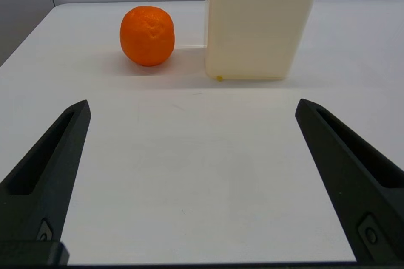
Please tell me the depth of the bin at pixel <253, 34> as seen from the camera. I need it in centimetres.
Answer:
Approx. 31.5 cm
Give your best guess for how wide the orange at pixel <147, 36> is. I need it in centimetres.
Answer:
Approx. 7.1 cm
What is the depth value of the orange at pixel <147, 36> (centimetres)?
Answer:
Approx. 34.1 cm
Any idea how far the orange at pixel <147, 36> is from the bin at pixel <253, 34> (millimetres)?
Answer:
Approx. 127 mm
